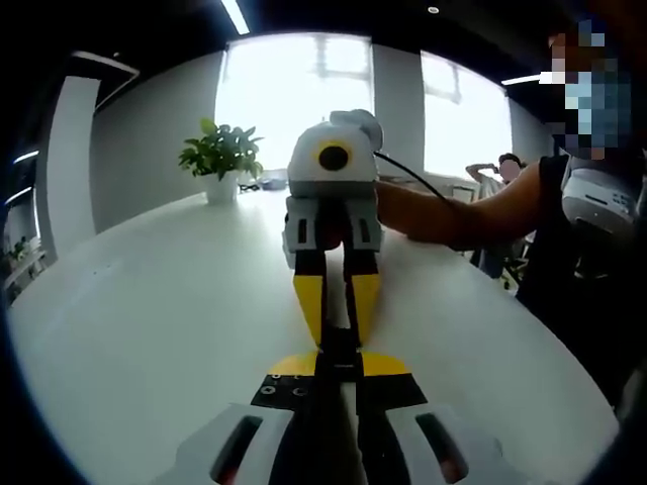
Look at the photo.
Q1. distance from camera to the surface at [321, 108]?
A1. Approx. 74.6 inches.

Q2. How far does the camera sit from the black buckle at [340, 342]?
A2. Approx. 5.4 inches.

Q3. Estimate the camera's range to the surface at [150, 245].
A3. Approx. 12.8 inches.

